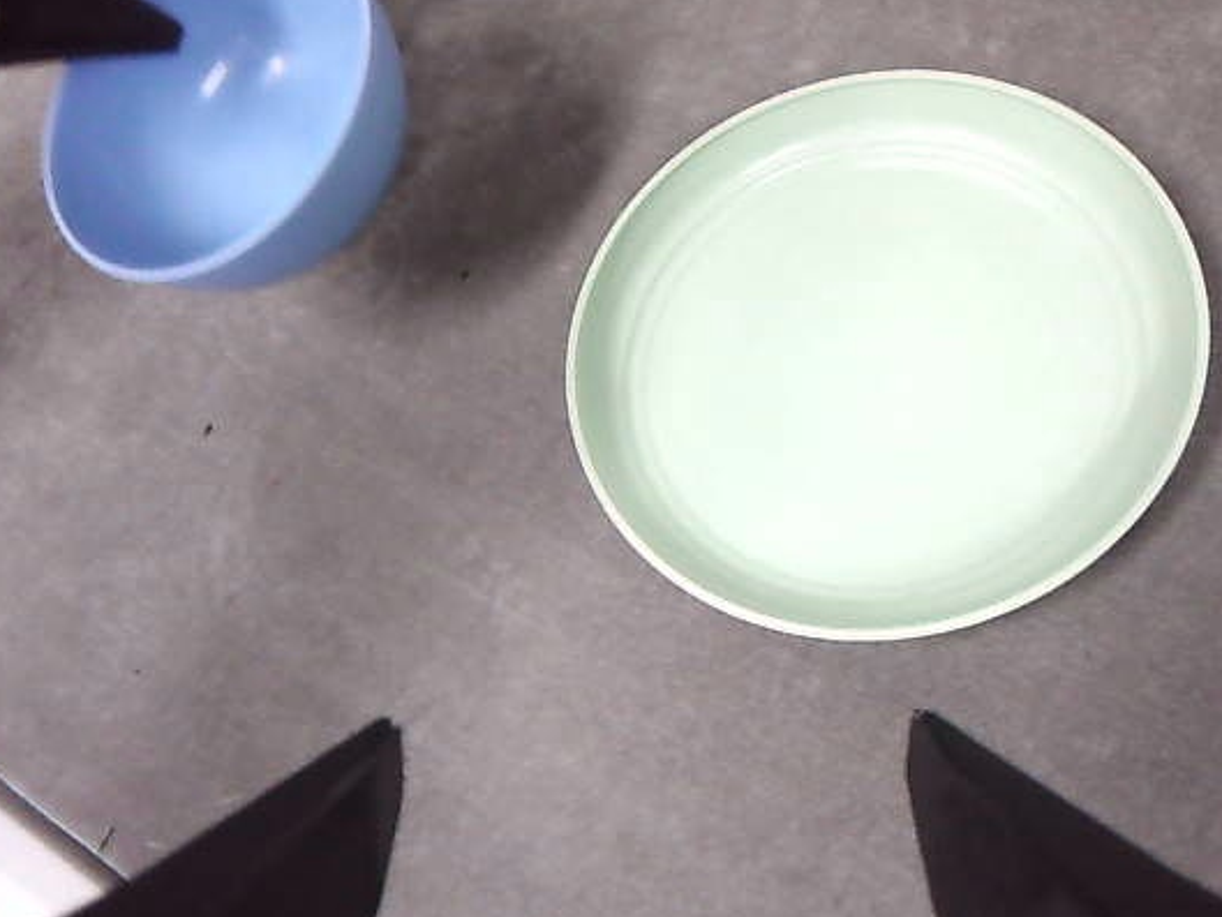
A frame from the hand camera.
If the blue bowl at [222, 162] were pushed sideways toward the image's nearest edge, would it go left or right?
Left
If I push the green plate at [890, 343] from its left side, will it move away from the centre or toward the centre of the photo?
Away from the centre
